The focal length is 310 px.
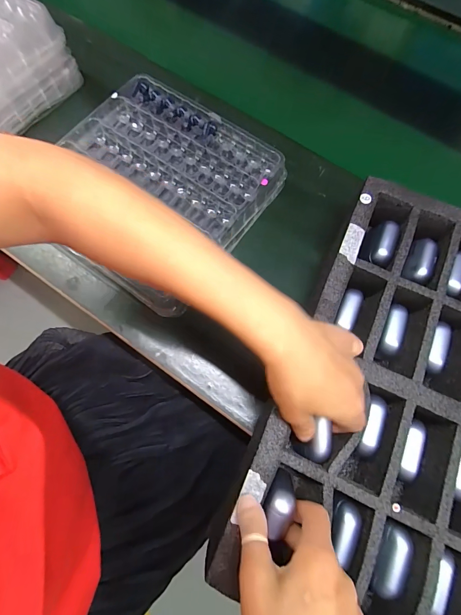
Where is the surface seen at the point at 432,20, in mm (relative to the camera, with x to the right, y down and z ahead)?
(369, -525, 569)

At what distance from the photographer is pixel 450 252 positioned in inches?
13.24

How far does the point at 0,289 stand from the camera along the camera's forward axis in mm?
1162

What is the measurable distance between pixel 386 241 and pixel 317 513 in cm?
28.9

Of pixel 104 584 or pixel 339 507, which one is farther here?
pixel 104 584

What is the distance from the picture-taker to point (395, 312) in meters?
0.331

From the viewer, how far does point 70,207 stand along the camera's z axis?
0.211 m

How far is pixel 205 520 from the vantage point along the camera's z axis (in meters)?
0.420

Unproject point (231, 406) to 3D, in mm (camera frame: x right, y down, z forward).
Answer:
(1, 113, 358)

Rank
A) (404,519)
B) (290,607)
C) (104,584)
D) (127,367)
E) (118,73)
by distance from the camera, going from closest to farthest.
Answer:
(290,607), (404,519), (104,584), (127,367), (118,73)

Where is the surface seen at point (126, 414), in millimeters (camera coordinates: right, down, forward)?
(-139, 144, 419)

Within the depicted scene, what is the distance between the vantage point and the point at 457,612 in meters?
0.264

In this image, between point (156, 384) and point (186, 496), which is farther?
point (156, 384)

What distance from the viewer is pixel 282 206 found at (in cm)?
45.3

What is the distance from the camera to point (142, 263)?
0.218 m

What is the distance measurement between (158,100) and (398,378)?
18.39 inches

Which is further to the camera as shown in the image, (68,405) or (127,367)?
(127,367)

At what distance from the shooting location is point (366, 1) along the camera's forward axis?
59.4 centimetres

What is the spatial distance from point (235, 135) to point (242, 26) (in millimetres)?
514

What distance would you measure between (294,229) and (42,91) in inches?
17.03

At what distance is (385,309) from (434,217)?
0.132 meters

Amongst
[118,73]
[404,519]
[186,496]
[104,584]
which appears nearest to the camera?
[404,519]

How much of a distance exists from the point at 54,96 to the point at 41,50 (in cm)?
6.3
